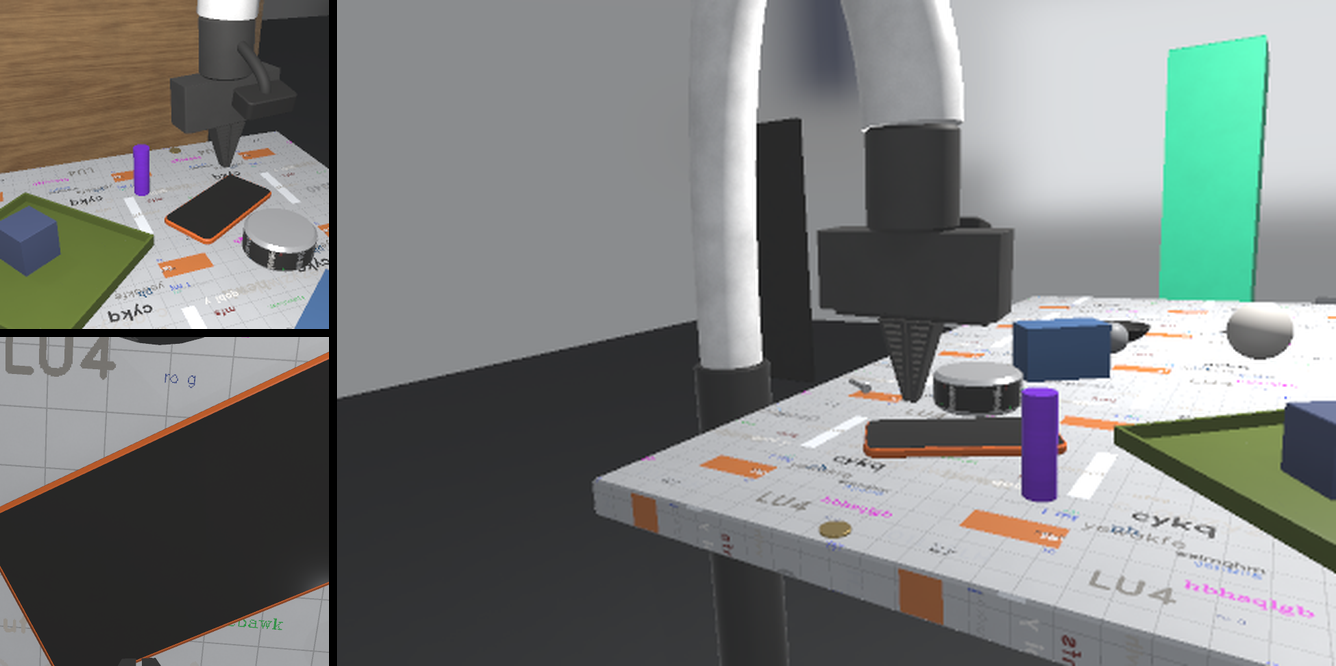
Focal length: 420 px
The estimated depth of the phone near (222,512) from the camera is 151 mm.
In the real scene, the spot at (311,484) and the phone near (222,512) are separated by 32 mm, point to point.
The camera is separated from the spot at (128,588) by 155 mm.
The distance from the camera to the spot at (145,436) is 153 mm.
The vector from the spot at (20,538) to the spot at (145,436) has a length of 59 mm.
